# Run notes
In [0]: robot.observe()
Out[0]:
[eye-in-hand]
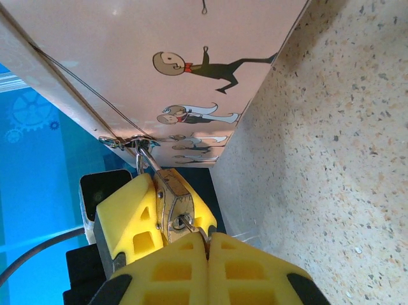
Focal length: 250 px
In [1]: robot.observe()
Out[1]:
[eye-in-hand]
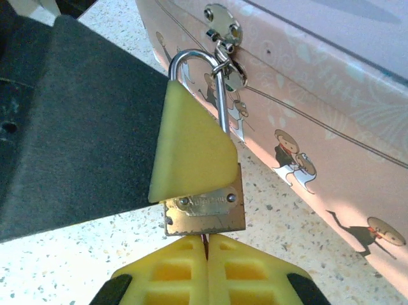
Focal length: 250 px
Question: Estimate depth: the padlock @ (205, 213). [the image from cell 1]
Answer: It's 0.087m away.

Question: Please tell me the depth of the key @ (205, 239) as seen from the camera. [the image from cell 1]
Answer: Maybe 0.086m.

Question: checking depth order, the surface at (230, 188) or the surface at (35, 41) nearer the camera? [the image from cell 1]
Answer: The surface at (35, 41) is in front.

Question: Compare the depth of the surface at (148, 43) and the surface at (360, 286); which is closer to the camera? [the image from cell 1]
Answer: That's the surface at (360, 286).

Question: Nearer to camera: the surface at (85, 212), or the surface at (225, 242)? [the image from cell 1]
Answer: The surface at (85, 212), by the look of it.

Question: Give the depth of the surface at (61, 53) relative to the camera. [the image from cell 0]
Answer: Its depth is about 0.070m.

